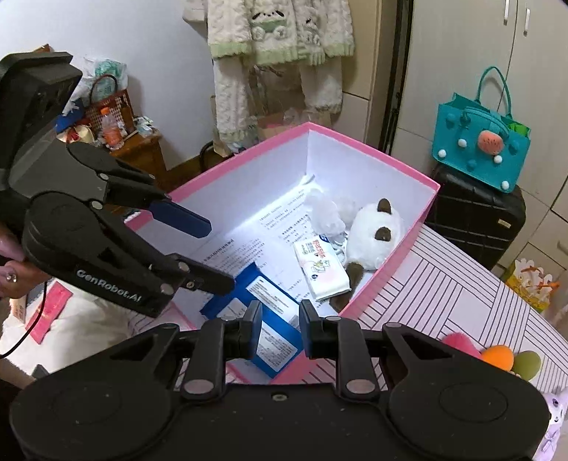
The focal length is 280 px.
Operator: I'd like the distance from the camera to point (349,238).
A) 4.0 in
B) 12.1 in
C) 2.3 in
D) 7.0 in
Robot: B)
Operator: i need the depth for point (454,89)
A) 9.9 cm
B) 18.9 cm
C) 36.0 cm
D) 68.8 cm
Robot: D)
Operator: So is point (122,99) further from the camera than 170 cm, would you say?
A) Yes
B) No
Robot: B)
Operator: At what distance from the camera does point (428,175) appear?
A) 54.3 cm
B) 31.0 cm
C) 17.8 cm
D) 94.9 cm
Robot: D)
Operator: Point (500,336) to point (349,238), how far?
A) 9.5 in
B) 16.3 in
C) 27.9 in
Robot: A)
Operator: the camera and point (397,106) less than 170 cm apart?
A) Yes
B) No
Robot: A)
